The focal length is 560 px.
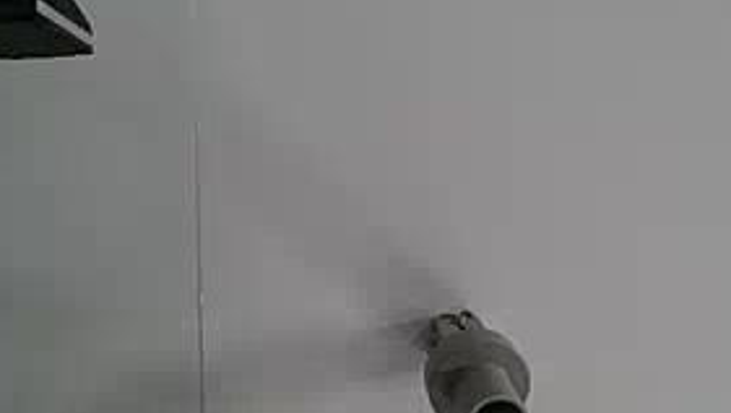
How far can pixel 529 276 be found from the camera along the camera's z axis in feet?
1.421

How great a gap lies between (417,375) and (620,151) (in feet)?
0.750

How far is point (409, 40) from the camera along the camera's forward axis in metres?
0.389

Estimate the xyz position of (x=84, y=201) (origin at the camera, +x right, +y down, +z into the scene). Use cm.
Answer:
(-19.8, -0.3, 39.2)

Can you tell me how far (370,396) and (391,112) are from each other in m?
0.223

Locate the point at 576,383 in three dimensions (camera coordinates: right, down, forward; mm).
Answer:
(174, 147, 456)

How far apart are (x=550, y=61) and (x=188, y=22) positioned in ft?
0.808

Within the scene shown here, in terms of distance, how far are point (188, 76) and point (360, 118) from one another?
0.119m

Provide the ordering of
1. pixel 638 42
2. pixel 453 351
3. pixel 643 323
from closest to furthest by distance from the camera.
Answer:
pixel 453 351, pixel 638 42, pixel 643 323

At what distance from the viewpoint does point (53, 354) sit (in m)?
0.413

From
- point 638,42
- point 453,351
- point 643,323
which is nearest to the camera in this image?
point 453,351

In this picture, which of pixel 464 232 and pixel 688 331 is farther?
pixel 688 331

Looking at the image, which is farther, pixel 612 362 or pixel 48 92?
pixel 612 362

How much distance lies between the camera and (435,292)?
1.407 ft

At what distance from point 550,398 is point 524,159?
0.202m

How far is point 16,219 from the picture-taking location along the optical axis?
1.284ft

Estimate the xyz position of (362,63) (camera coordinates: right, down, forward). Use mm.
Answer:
(-2, -96, 390)

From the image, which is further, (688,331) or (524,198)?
(688,331)

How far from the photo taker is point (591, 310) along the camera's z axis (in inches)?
17.48

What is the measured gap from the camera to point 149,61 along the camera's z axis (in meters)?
0.378

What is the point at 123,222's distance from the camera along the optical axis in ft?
1.305

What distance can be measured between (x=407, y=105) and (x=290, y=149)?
3.43 inches

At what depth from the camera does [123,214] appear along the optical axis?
1.301 feet
